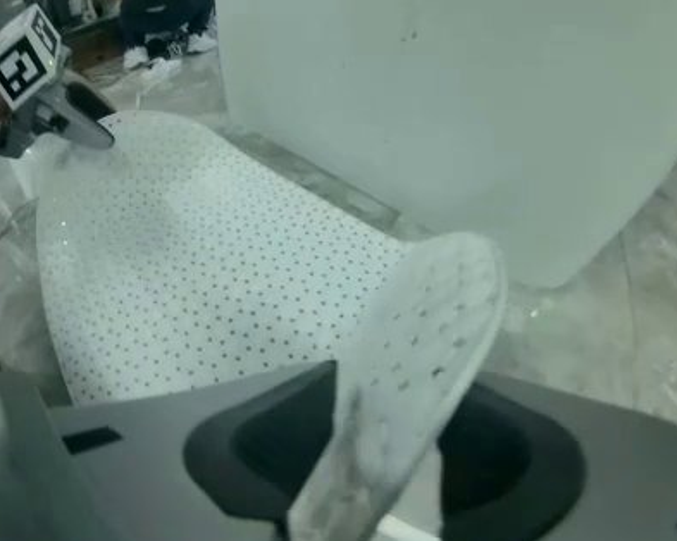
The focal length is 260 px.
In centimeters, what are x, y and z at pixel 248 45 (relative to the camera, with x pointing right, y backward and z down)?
(-17.3, -34.8, -37.5)

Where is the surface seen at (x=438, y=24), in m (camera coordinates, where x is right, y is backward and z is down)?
(0.084, -0.165, -0.228)

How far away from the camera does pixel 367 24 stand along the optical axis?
20.8cm

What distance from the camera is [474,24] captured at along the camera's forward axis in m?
0.145

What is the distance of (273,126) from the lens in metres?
0.441

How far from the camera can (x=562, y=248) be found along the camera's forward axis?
216 mm

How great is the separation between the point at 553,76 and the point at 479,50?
0.232ft

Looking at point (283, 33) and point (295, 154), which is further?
point (295, 154)

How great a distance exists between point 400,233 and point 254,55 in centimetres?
39.3

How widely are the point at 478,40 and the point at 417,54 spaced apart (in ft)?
0.212

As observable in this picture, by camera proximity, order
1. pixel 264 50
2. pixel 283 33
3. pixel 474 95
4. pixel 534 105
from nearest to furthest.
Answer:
pixel 534 105 → pixel 474 95 → pixel 283 33 → pixel 264 50

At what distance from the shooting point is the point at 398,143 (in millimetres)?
284

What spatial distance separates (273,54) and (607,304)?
650 mm

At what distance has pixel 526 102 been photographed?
6.30 inches

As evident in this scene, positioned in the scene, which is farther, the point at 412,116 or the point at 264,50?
the point at 264,50

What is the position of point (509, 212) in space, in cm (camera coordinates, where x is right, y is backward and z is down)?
(18.6, -23.9, -6.1)

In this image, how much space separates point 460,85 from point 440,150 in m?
0.076

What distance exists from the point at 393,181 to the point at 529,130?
0.604 ft

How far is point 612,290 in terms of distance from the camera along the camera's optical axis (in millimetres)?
274

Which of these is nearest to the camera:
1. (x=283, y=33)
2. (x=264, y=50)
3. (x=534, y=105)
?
(x=534, y=105)

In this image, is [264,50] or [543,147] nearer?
[543,147]

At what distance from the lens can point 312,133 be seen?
37.9 cm

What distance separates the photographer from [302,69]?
309 mm
